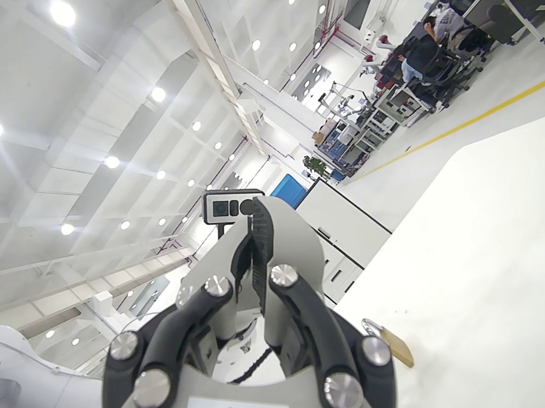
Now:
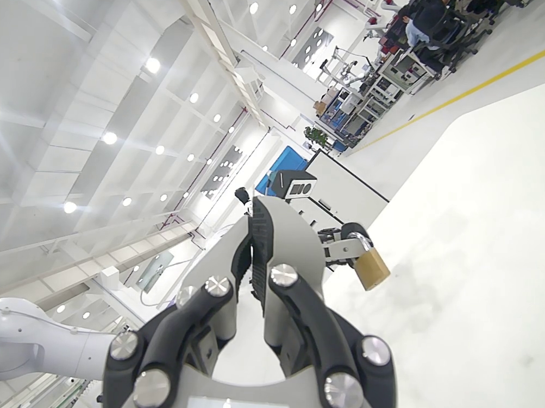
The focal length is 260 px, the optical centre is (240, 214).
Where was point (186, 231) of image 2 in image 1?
[183, 257]
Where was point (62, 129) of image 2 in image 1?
[66, 152]
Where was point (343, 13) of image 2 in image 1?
[340, 51]
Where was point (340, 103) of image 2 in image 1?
[338, 134]
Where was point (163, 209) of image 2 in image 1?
[161, 233]
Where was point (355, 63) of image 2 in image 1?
[351, 97]
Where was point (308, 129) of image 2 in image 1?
[307, 158]
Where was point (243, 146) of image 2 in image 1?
[243, 173]
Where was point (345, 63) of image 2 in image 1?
[343, 97]
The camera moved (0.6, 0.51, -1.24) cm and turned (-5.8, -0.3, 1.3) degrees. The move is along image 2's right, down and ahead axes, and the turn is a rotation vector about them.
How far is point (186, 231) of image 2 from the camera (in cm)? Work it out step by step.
Match in image 1: (183, 257)
Lens distortion: small
Without the rotation = (183, 257) rotated by (5.8, 0.3, -1.3) degrees = (186, 232)
Parallax in y = 232 - 231 = 1 px, too small to triangulate
Depth by eye ~ 644.3 cm
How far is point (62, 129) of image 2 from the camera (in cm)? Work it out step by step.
Match in image 1: (66, 152)
Lens distortion: too large to triangulate
Depth by eye ~ 306.1 cm
